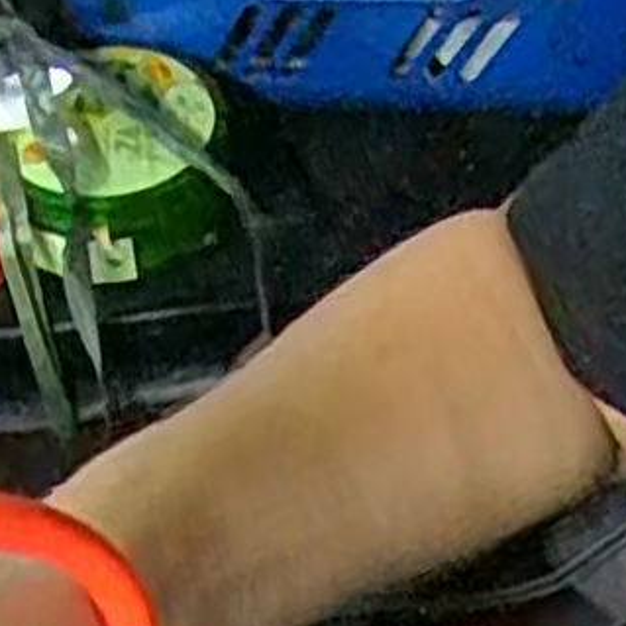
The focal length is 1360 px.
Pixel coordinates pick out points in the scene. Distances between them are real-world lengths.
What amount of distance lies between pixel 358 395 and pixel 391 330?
0.029 m

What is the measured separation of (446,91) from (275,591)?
343 mm

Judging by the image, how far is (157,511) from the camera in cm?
28.5

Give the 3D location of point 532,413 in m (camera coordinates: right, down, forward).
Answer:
(0.059, 0.027, 0.378)

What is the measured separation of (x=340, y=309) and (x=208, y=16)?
25.9 centimetres

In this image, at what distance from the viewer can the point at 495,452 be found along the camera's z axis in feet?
1.216

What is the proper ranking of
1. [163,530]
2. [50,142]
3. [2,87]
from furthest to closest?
[2,87]
[50,142]
[163,530]

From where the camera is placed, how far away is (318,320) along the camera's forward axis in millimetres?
374

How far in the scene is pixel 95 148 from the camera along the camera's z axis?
55.6cm

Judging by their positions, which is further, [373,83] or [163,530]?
[373,83]

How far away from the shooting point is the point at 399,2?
1.868ft

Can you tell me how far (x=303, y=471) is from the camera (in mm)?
322

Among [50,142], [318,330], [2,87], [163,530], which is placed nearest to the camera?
[163,530]

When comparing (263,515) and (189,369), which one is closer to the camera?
(263,515)

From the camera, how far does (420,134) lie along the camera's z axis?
2.054 feet

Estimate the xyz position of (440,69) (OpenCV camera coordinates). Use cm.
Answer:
(5.7, -10.9, 60.7)

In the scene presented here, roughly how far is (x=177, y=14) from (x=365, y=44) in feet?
0.280

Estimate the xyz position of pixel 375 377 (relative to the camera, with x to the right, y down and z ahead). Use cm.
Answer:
(1.6, 1.6, 34.8)

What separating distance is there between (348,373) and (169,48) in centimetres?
30.4

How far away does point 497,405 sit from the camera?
371mm

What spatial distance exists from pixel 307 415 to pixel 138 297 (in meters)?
0.258

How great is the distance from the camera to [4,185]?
21.43 inches

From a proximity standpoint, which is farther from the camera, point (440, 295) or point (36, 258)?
point (36, 258)
